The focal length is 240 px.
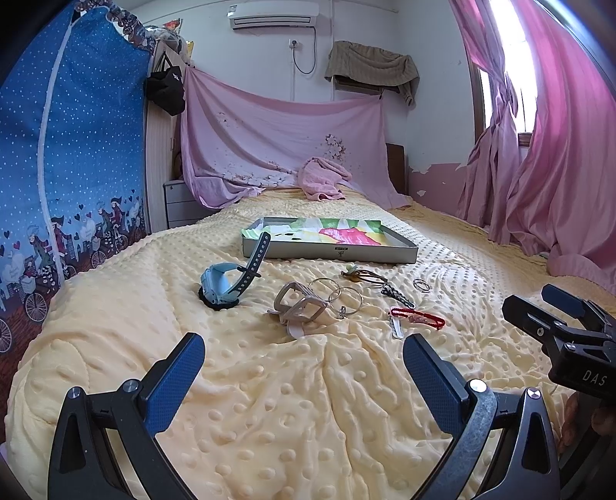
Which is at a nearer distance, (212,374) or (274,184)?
(212,374)

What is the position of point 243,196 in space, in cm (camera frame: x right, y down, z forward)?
(-37.3, -43.7, 136.6)

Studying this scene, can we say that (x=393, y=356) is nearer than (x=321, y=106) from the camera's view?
Yes

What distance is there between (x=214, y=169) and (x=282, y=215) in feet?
2.88

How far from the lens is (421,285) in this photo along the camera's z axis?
0.35m

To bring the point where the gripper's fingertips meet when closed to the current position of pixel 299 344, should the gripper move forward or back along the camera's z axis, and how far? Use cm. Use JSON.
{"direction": "forward", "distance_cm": 9.0}

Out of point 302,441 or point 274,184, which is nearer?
point 302,441

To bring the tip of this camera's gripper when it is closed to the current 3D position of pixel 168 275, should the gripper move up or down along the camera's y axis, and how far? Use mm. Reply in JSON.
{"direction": "up", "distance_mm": 24}

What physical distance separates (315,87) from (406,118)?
34.57 inches

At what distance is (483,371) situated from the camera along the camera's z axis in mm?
180

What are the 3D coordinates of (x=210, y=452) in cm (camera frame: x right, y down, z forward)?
(-6.5, 12.6, 11.6)

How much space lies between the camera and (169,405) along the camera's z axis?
6.6 centimetres

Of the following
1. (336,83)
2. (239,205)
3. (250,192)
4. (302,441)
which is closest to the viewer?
(302,441)

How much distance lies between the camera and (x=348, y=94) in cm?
164.9

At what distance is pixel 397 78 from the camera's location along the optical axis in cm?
145.3

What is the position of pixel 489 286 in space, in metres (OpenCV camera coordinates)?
(0.356, 0.035, 0.355)

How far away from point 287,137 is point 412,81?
51.41 inches

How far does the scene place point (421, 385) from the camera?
3.26 inches

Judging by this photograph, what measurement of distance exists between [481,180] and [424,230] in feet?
1.55

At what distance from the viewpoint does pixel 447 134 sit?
1257mm

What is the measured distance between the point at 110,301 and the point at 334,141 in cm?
193.7

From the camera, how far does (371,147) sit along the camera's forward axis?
1771 millimetres

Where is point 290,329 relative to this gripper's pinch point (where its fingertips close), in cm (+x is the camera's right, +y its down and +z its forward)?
(-1.4, 3.1, 11.7)

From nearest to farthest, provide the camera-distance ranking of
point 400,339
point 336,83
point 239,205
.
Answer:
point 400,339
point 239,205
point 336,83

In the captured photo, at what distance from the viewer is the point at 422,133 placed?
155.8cm

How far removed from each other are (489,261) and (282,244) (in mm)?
747

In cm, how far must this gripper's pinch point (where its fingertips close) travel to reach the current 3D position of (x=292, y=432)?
8.6
